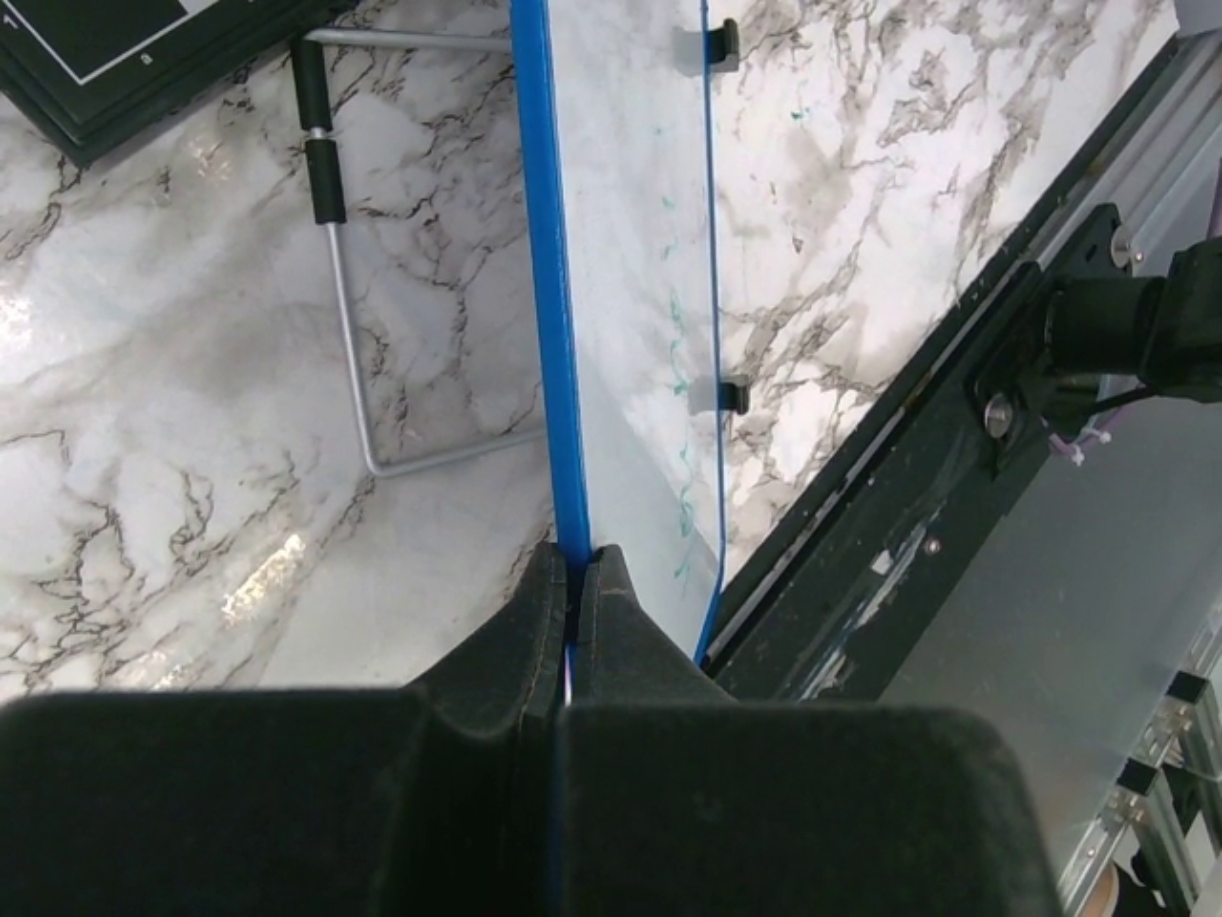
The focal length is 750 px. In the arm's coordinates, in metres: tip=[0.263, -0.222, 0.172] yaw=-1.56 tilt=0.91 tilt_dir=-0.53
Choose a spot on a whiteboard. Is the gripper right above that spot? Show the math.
Whiteboard: at (613, 75)
Going straight down, the gripper lands at: (373, 473)
Error right in the picture ≈ 0.018 m
Error up in the picture ≈ 0.101 m
Picture right, in the arm's axes = (cos(yaw), sin(yaw)) = (cos(-1.56), sin(-1.56)) = (0.011, -1.000)
Picture up, in the arm's axes = (-sin(yaw), cos(yaw)) = (1.000, 0.011)
Move = error right × picture right + error up × picture up = 0.018 × (0.011, -1.000) + 0.101 × (1.000, 0.011) = (0.101, -0.017) m
Target = tip + move = (0.263, -0.222) + (0.101, -0.017) = (0.364, -0.239) m
Distance to move = √(0.101² + (-0.017)²) = 0.102 m
Lined up (within 0.02 m)? 0.102 ≥ 0.02, so no
